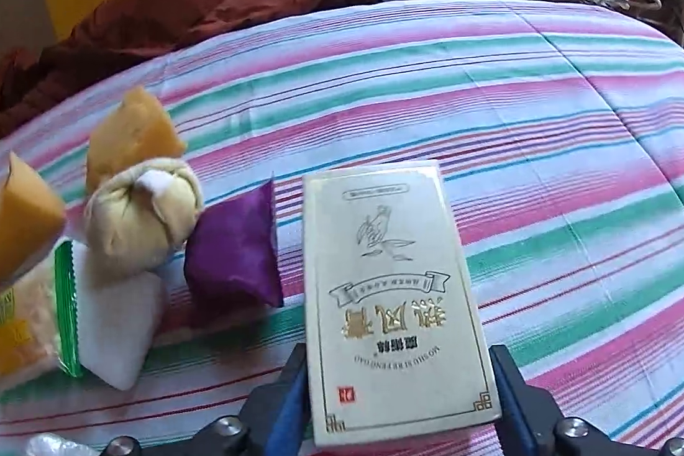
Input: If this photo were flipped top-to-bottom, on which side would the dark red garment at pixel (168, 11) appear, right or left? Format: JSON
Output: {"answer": "left"}
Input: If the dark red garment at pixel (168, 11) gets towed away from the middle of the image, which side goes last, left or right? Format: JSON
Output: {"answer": "right"}
